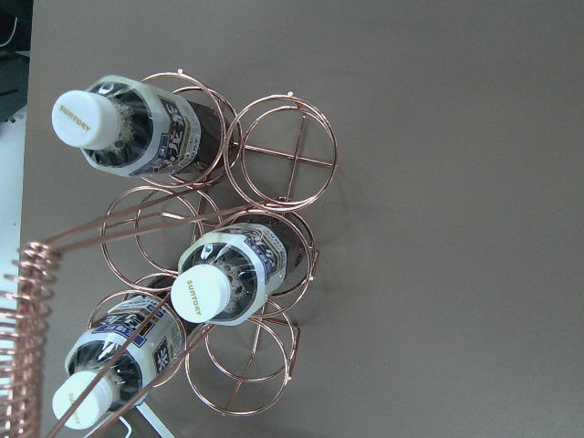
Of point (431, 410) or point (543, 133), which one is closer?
point (543, 133)

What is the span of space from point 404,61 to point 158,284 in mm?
322

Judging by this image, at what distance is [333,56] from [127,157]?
0.232 meters

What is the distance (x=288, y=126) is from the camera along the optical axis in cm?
41.3

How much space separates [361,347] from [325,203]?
0.491ft

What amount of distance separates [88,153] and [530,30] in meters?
0.380

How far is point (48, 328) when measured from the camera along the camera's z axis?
470 mm

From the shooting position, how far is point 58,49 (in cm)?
42.9

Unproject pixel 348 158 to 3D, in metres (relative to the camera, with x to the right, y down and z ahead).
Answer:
(0.054, -0.061, 0.410)

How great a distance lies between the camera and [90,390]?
0.806 feet

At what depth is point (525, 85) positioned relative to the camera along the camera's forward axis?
384mm

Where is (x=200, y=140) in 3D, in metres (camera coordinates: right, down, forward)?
(-0.071, -0.063, 0.326)

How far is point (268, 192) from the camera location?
42.2cm

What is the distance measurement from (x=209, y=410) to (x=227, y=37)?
0.385 metres

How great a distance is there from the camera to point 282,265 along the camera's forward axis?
308 mm

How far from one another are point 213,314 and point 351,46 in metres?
0.291

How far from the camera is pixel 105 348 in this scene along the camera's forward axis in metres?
0.283

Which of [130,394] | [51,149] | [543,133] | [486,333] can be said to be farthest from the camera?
[51,149]

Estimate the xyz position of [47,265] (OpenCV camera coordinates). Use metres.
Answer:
(-0.129, 0.023, 0.224)

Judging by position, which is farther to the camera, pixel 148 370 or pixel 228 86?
pixel 228 86

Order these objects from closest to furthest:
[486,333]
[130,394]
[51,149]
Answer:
1. [130,394]
2. [486,333]
3. [51,149]

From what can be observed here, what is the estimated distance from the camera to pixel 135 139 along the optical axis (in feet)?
0.827

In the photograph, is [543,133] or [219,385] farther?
[219,385]
